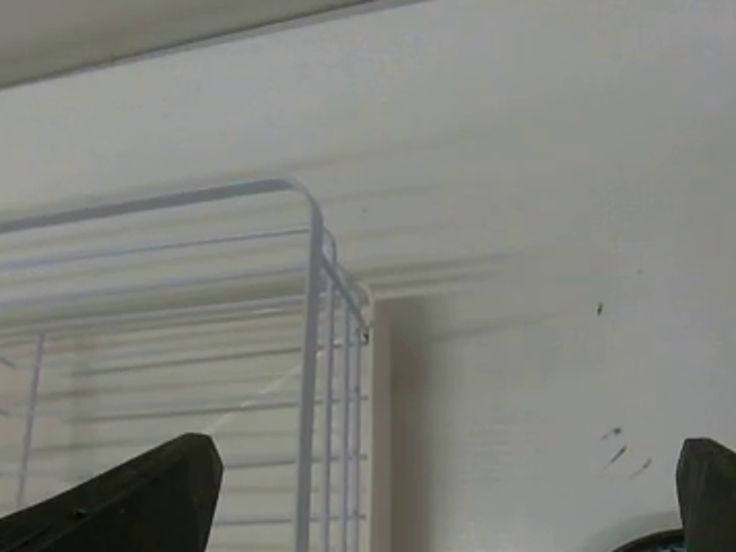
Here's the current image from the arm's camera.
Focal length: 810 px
(1) From the camera's point of view, which is nearer: the point at (x=673, y=237) or the point at (x=124, y=357)? Reply in plain English.
Solution: The point at (x=673, y=237).
(2) From the camera's point of view, which is nearer: the point at (x=5, y=112) or the point at (x=576, y=42)? Reply in plain English.
Solution: The point at (x=576, y=42).
(3) From the camera's point of view, which is nearer: the point at (x=157, y=190) or the point at (x=370, y=441)? Reply in plain English.
Solution: The point at (x=370, y=441).
